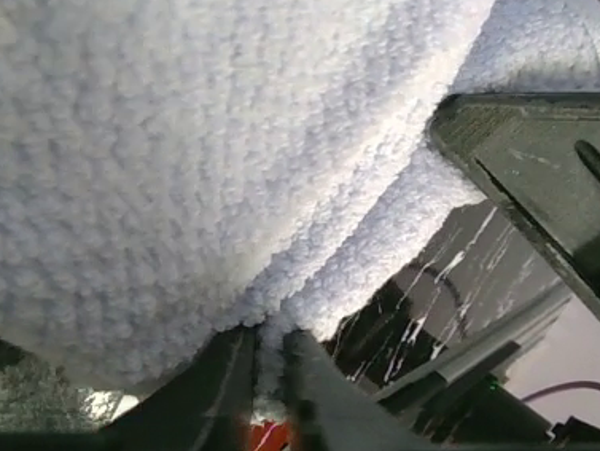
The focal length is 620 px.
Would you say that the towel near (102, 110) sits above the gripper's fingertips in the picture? yes
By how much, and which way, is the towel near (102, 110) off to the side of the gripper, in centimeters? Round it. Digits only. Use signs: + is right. -2
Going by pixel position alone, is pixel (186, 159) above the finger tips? yes
